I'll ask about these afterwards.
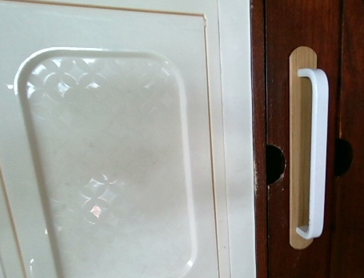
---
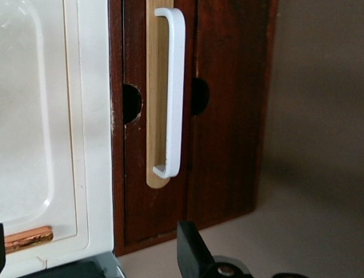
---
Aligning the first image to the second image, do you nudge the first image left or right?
left
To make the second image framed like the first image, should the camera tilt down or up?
up
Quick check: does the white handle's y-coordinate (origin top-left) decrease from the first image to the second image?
yes
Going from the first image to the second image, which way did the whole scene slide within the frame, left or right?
left
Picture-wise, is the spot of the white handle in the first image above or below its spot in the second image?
below
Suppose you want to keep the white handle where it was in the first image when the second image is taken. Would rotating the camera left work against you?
no
